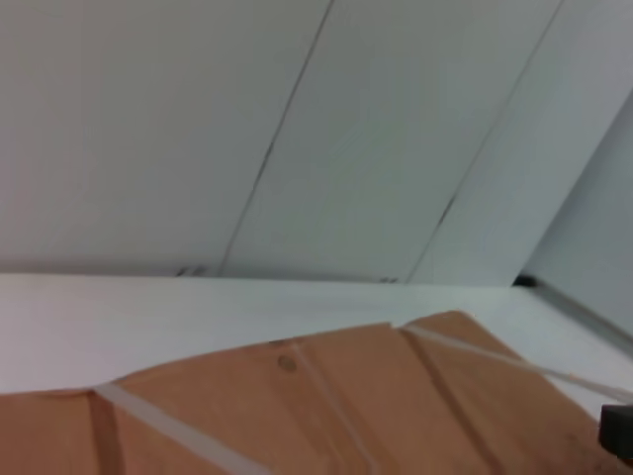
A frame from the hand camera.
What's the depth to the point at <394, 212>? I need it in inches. roughly 29.2 in
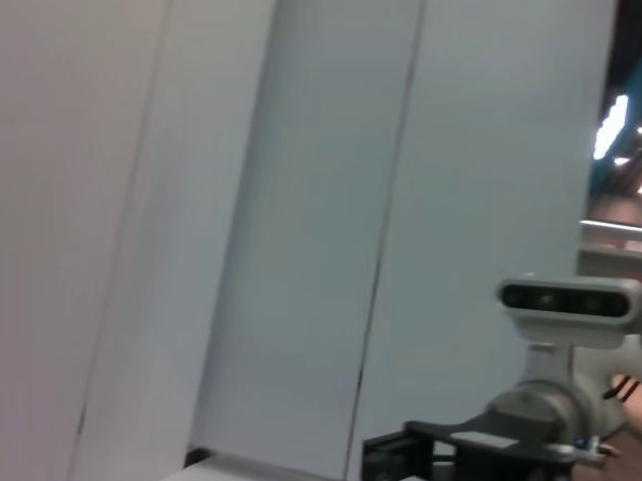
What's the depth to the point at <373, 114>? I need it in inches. roughly 43.0 in
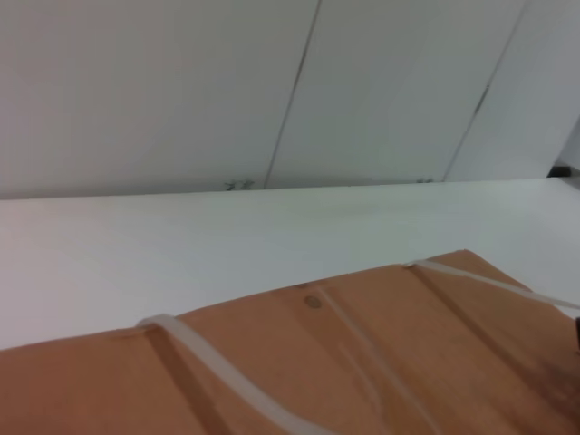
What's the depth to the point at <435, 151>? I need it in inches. roughly 30.2 in
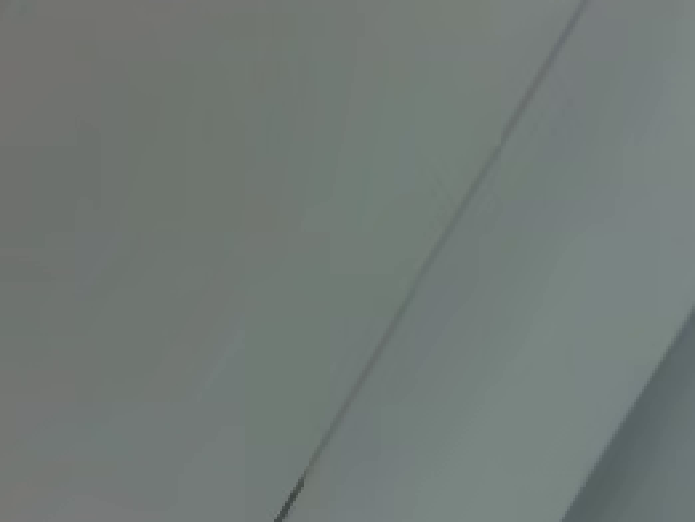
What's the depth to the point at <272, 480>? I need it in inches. roughly 32.2 in
